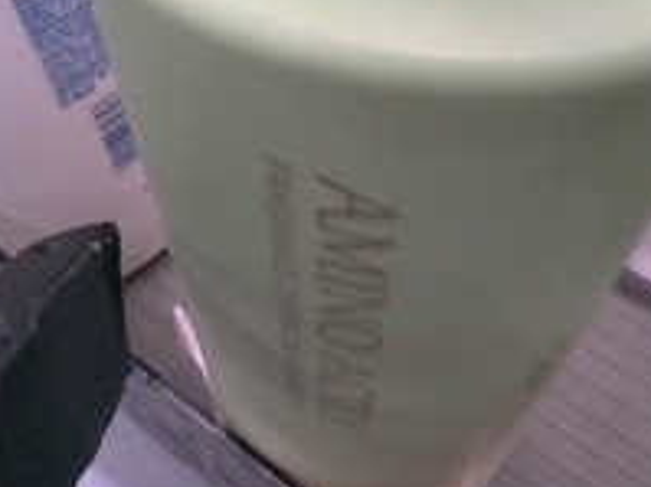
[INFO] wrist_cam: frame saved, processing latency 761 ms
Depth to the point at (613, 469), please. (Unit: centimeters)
21.9
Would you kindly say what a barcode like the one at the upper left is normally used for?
It is normally scanned to identify a product, for example at a checkout.
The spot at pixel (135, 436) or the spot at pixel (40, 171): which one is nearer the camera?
spot at pixel (40, 171)
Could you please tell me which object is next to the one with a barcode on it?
The pale green bottle
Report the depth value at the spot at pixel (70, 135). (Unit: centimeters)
19.4
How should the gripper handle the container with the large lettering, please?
Keep it upright and grip gently
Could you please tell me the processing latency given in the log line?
761 ms
